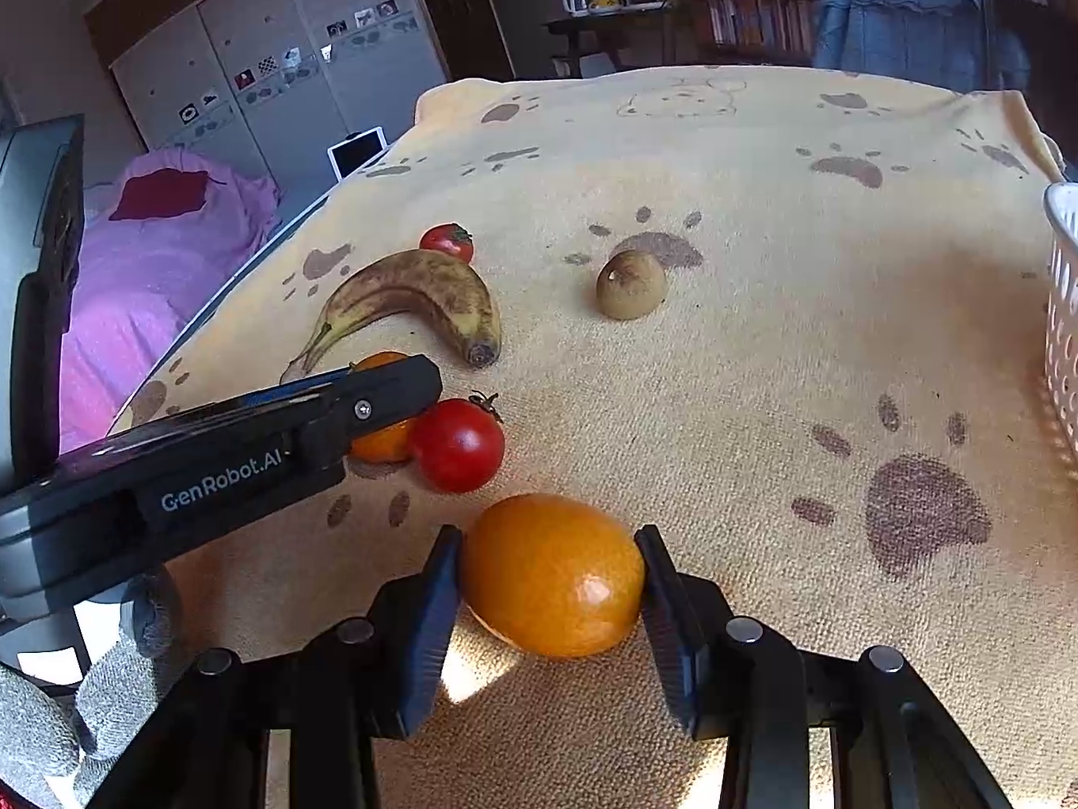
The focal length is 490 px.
- Suppose the picture is drawn on a screen starting at its bottom row. Which shows up first, the kiwi or the large orange at pixel (548, 568)?
= the large orange
- Moving straight at a fixed speed, which of the kiwi or the large orange at pixel (548, 568) would take the camera fewer seconds to touch?
= the large orange
- If the photo were flipped upside down, which of the smooth orange at pixel (385, 446) or the kiwi would end up nearer the top edge?
= the smooth orange
- Does nudging the red tomato at pixel (460, 443) on its left side, as the camera sees it, move it farther or closer, relative to the kiwi?
= closer
- If the red tomato at pixel (460, 443) slides right in the image, does the sideways gap between it and the kiwi get smaller?
= yes
